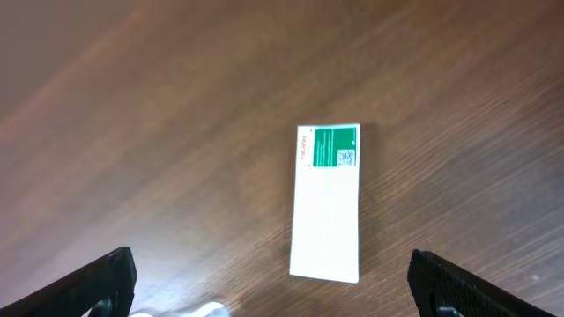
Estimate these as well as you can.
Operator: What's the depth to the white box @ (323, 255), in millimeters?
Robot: about 214 mm
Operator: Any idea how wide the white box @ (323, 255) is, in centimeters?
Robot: about 4.9 cm
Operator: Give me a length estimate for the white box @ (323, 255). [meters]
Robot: about 0.119 m
